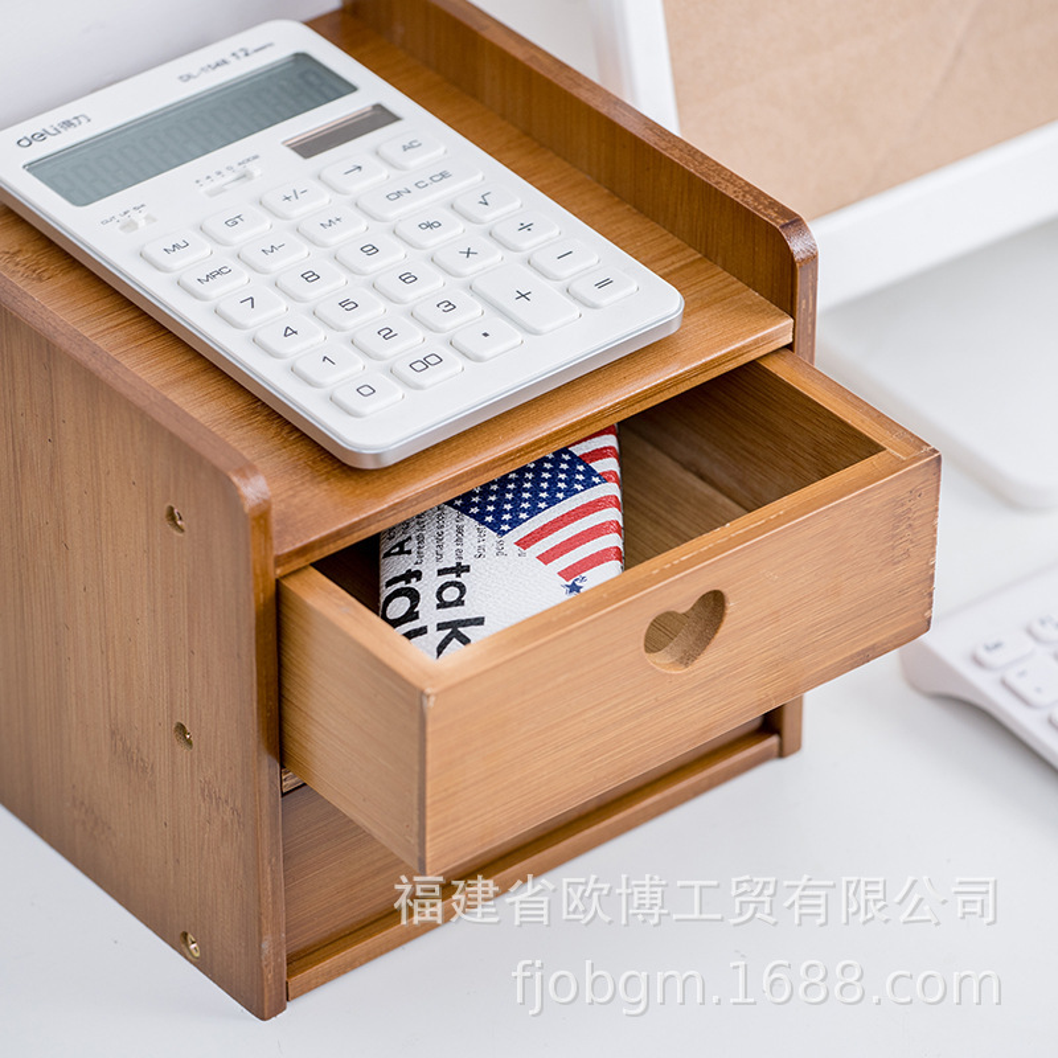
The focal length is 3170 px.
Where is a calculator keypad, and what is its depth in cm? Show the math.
Position in the image: (388, 275)
Endpoints: (146, 259), (622, 271)
Size in pixels = sqrt((622 - 146)^2 + (271 - 259)^2) = 476 px
Real size: about 12.7 cm
Depth = focal length * real size / size in pixels = 3170 * 12.7 / 476 = 84.6 cm
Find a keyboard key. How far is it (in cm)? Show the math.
Position in the image: (417, 191)
Endpoints: (363, 209), (478, 169)
Size in pixels = sqrt((478 - 363)^2 + (209 - 169)^2) = 122 px
Real size: about 3.3 cm
Depth = focal length * real size / size in pixels = 3170 * 3.3 / 122 = 85.7 cm
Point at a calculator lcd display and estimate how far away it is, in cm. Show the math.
Position in the image: (188, 130)
Endpoints: (45, 183), (336, 74)
Size in pixels = sqrt((336 - 45)^2 + (183 - 74)^2) = 311 px
Real size: about 8.8 cm
Depth = focal length * real size / size in pixels = 3170 * 8.8 / 311 = 89.7 cm
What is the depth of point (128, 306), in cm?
85.3
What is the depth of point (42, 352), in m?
0.812
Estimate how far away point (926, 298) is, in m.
1.091
